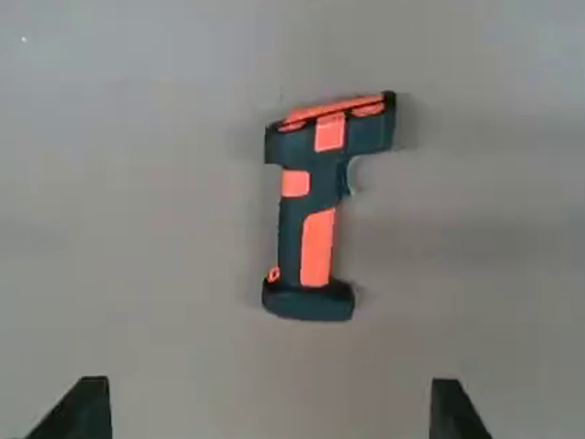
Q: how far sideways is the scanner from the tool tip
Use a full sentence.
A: Centering the tool tip on the scanner calls for a sideways translation of 0.5 inches right.
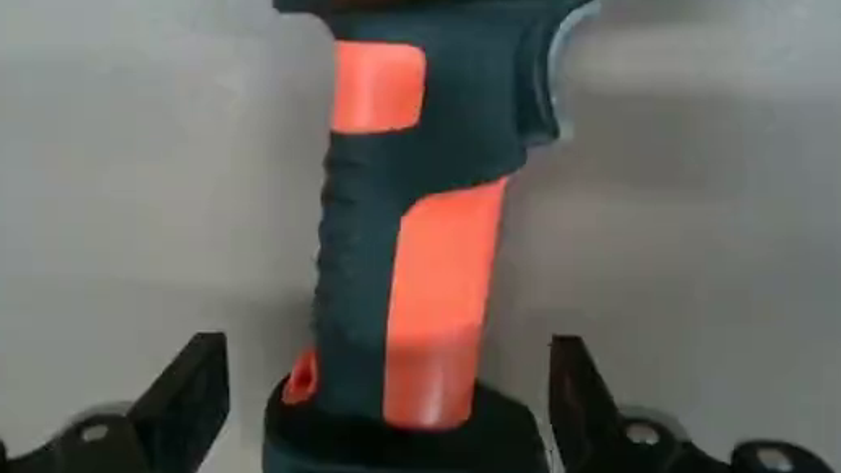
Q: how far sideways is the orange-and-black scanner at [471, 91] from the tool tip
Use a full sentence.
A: Centering the tool tip on the orange-and-black scanner at [471, 91] calls for a sideways translation of 0.7 inches right.
